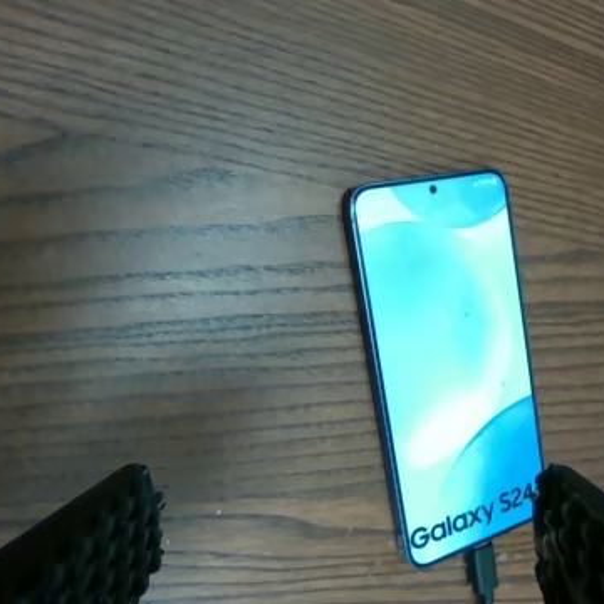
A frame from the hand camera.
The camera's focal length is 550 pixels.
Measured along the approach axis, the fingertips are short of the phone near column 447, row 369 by 4.8 in.
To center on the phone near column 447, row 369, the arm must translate right.
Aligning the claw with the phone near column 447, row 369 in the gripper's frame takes 1.9 in to the right and 2.1 in down.
